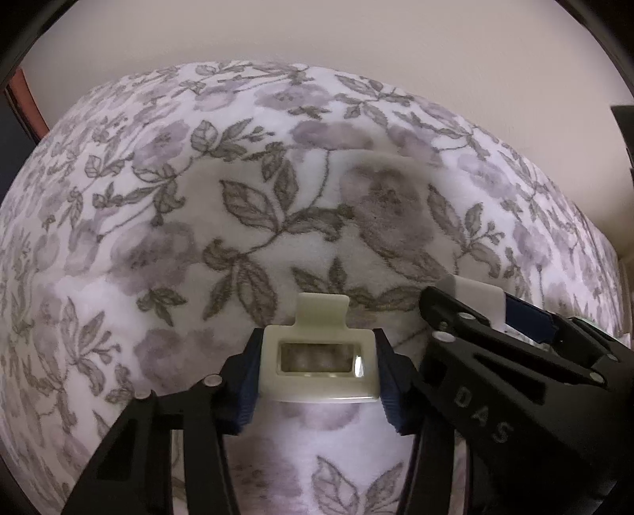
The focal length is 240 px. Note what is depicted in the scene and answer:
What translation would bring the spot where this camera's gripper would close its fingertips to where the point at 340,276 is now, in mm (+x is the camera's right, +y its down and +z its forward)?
(14, -32, 6)

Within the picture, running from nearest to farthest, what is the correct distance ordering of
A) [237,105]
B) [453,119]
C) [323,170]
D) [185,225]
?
[185,225] < [323,170] < [237,105] < [453,119]

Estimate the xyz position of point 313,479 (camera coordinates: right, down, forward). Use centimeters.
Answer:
(-0.2, 11.3, 9.7)

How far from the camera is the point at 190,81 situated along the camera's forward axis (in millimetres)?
211

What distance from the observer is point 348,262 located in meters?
0.140

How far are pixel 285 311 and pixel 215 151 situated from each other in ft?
0.451

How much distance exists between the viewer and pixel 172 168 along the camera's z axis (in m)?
0.157

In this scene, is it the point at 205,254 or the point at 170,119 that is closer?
the point at 205,254

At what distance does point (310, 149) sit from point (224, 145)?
0.228 feet

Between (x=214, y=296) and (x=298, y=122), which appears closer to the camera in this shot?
(x=214, y=296)

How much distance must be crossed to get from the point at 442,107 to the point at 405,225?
0.671ft

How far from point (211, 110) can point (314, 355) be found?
0.774 ft

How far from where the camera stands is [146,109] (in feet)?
0.626

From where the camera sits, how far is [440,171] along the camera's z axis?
0.173 meters

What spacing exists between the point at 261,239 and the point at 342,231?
0.162 ft

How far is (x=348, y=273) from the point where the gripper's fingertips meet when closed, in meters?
0.040

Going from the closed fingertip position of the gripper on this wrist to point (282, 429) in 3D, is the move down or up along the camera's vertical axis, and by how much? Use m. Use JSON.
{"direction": "down", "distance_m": 0.047}

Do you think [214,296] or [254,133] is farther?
[254,133]

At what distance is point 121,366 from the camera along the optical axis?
0.107 m

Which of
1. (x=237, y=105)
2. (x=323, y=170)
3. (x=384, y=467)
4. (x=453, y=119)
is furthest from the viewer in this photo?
(x=453, y=119)

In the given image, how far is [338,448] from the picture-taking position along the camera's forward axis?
0.105 meters

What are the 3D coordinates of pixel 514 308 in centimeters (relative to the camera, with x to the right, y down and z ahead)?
(11.9, 2.1, 11.0)

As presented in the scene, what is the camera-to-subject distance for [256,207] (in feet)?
0.486

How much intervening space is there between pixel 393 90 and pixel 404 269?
0.227 meters

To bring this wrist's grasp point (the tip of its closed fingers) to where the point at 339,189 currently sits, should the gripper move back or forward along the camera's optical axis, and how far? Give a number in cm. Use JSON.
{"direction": "forward", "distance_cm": 2.6}

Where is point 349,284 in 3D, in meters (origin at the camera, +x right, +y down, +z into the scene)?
(0.019, 0.007, 0.136)

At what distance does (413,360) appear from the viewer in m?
0.124
